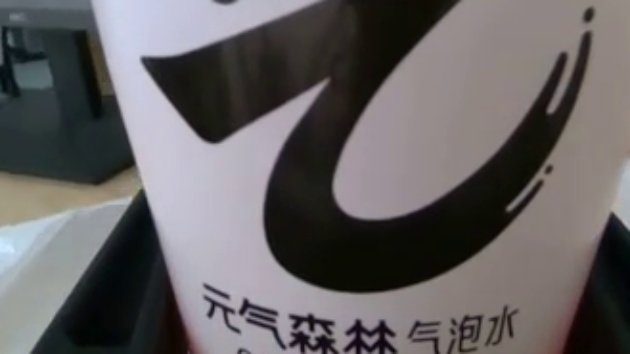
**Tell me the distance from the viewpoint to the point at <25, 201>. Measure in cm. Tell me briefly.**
The camera sees the point at <25, 201> at a depth of 46.9 cm.

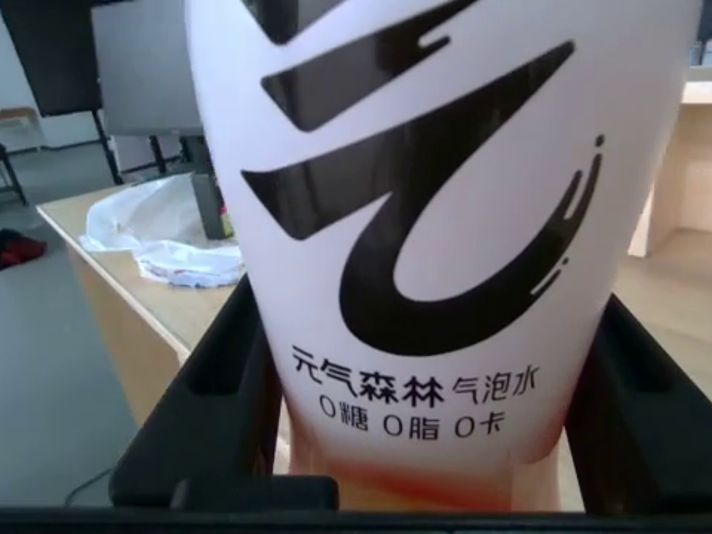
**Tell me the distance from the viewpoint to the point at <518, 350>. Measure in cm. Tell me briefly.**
The camera sees the point at <518, 350> at a depth of 7.3 cm.

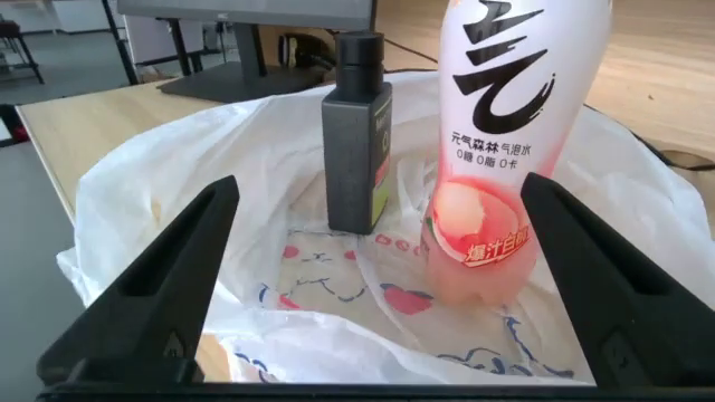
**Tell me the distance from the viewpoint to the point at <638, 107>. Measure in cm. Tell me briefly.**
The camera sees the point at <638, 107> at a depth of 39.0 cm.

